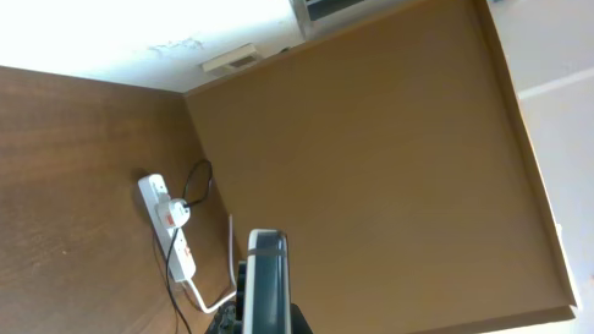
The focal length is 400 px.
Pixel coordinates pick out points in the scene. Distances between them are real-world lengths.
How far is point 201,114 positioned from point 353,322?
72.2cm

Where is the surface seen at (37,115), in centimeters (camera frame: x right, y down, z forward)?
(-35.1, -7.0, 51.2)

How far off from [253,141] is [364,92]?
0.320 meters

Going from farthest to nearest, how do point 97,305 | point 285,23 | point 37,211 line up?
1. point 285,23
2. point 97,305
3. point 37,211

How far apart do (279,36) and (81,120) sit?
45.2cm

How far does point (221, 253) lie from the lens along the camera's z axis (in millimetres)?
998

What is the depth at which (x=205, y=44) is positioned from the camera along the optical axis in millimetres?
728

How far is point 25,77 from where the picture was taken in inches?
20.17

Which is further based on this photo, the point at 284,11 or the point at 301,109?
the point at 301,109

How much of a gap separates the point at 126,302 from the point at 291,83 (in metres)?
0.694

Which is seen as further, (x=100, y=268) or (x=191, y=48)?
(x=191, y=48)

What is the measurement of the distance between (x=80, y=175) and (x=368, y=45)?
29.82 inches

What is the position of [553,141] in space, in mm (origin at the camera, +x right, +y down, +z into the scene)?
(1482, -147, 2417)

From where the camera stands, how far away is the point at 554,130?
2.406 meters

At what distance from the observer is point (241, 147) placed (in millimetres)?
1097

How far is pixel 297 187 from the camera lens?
1088 mm

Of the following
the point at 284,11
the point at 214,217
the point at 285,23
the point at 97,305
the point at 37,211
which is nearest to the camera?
the point at 37,211

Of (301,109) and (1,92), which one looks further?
(301,109)

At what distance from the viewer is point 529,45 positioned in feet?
6.997

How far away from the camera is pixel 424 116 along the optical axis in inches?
40.74

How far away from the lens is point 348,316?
1.111 metres

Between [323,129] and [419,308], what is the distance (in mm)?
550

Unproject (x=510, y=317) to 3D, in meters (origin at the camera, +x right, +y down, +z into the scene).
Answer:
(0.552, 0.391, 1.053)
